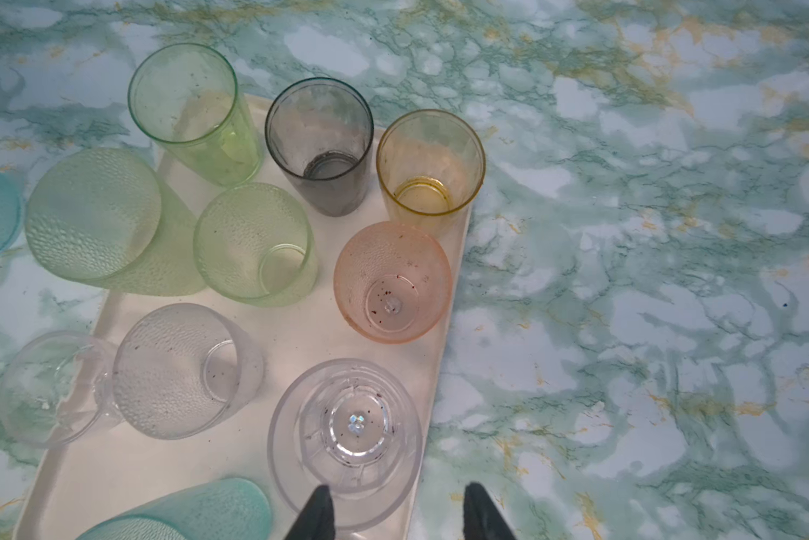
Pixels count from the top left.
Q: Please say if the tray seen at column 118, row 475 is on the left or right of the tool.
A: left
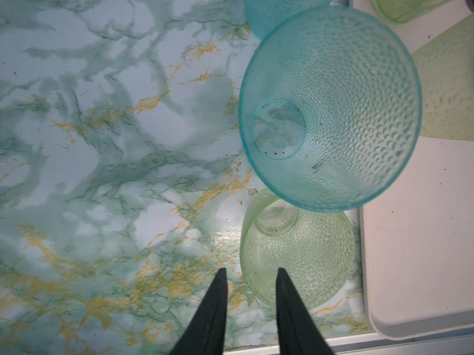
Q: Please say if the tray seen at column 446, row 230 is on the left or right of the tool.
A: right
